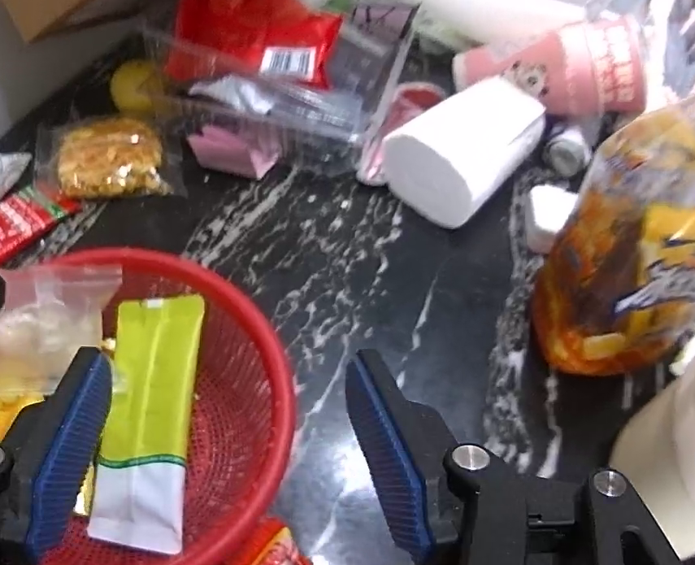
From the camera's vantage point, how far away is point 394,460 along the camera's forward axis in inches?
3.56

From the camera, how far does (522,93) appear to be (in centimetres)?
37.4

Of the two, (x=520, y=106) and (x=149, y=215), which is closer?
(x=149, y=215)

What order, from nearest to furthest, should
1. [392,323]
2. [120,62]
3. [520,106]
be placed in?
[392,323] < [520,106] < [120,62]

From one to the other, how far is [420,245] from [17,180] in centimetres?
31.7

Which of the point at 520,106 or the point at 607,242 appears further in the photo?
the point at 520,106

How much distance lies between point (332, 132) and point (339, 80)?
0.049 meters

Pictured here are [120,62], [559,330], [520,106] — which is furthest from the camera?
[120,62]

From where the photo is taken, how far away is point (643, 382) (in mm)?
291

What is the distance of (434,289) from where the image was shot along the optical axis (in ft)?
1.058

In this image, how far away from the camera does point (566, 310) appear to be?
260 millimetres

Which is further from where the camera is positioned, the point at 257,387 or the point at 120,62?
the point at 120,62

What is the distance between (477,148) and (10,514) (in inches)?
12.99

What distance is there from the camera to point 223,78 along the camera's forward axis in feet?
1.195

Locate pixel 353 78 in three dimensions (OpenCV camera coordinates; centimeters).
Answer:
(0.9, -15.7, 36.8)

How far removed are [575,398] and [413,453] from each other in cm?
23.7

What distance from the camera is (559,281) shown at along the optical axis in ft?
0.878

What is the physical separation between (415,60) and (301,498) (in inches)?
17.38

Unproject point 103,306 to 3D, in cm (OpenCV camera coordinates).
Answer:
(-11.7, 1.4, 22.2)

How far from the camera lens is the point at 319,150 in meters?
0.372

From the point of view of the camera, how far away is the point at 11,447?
0.073 metres

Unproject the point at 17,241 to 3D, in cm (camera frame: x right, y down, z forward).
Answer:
(-22.9, -2.5, 29.5)

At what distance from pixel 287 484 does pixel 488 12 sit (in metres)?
0.414
